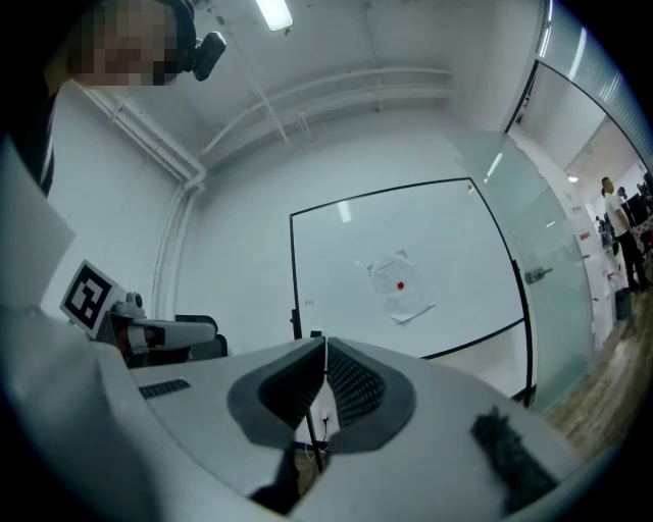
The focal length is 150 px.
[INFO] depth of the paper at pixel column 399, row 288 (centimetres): 65
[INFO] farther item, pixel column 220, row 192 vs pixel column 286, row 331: pixel column 220, row 192
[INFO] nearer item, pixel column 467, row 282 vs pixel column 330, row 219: pixel column 467, row 282
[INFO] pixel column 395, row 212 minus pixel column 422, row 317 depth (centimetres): 18
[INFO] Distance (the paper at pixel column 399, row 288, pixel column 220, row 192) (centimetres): 246
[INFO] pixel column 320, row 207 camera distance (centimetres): 89
